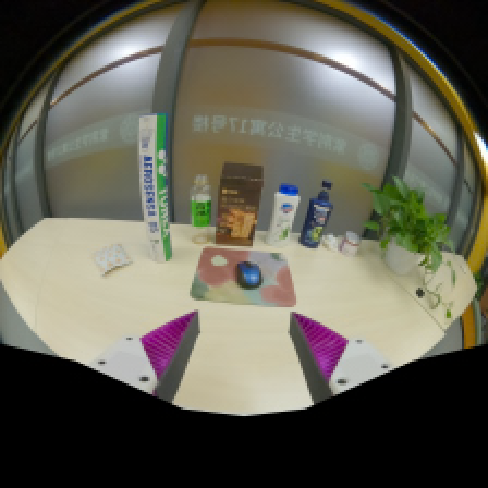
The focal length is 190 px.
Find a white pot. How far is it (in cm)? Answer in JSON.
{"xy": [399, 260], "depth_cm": 54.2}
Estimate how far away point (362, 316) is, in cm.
40.2
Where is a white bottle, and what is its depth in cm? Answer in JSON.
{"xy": [286, 199], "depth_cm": 53.6}
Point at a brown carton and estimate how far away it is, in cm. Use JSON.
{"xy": [240, 186], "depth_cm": 49.6}
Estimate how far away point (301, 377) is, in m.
0.277
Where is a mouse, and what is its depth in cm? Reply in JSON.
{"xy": [249, 277], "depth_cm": 45.3}
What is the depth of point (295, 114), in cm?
55.6
